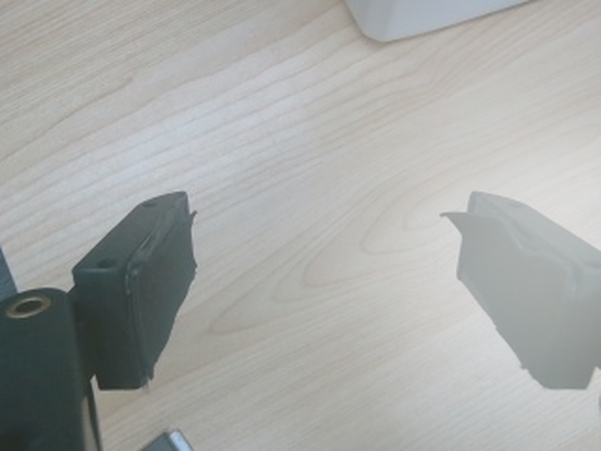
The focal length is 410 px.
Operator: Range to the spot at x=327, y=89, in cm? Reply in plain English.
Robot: That's 20 centimeters.
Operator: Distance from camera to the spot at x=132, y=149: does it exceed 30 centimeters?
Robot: Nope
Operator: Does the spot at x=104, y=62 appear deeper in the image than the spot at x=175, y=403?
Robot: Yep
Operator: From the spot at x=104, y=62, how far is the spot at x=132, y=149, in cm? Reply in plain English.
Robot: About 5 centimeters.
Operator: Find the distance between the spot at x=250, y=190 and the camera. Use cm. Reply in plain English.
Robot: 19 centimeters.
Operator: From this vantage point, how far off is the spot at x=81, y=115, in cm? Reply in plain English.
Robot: Roughly 20 centimeters.
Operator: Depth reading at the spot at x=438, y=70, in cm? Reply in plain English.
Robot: I'd say 20 centimeters.
